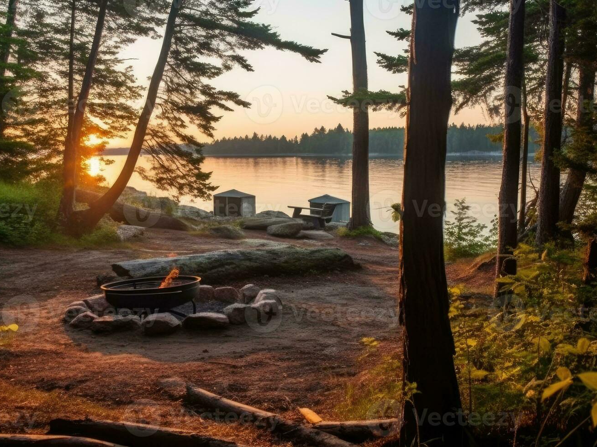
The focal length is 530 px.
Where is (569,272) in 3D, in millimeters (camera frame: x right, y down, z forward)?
(2703, 489, 5330)

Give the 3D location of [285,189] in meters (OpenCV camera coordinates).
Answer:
(-1.40, -3.66, 58.12)

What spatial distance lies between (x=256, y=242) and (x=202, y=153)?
363cm

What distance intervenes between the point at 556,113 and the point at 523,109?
5.10 m

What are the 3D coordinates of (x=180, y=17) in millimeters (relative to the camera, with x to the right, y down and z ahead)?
(-3590, -6270, 16149)

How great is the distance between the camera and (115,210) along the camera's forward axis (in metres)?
21.4

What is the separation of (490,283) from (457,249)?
351 centimetres

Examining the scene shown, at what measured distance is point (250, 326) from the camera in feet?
26.9

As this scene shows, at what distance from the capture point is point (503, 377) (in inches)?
154

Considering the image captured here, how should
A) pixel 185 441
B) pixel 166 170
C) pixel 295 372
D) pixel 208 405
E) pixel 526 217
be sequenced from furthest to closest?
pixel 166 170 > pixel 526 217 > pixel 295 372 > pixel 208 405 > pixel 185 441

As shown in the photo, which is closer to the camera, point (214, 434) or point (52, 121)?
point (214, 434)

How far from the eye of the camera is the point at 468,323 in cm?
494

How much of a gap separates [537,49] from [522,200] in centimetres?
437

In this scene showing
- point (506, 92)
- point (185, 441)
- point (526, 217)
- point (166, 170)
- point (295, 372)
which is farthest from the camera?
point (166, 170)

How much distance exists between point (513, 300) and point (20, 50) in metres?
19.6

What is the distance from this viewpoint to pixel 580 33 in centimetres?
818

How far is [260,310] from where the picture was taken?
8.54 metres

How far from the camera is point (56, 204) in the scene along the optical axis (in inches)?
662

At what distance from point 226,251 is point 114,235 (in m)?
6.26

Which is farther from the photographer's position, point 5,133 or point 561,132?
point 5,133

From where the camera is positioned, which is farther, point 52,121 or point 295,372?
point 52,121

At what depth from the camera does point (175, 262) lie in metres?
10.7

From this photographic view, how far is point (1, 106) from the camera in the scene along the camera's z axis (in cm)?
1755
